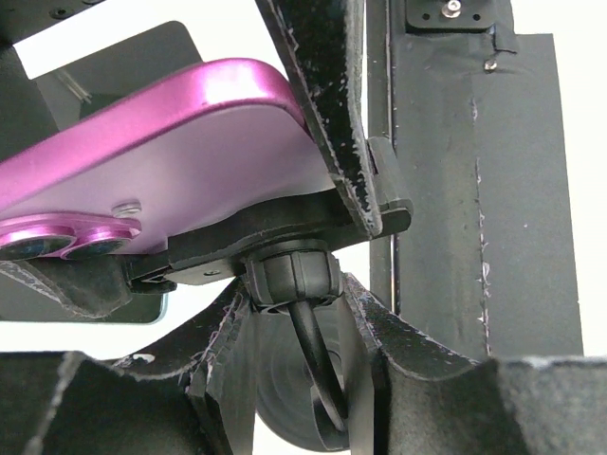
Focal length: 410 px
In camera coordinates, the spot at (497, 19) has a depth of 327 mm.
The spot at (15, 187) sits 69 mm from the camera.
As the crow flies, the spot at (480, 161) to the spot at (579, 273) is 106 mm.
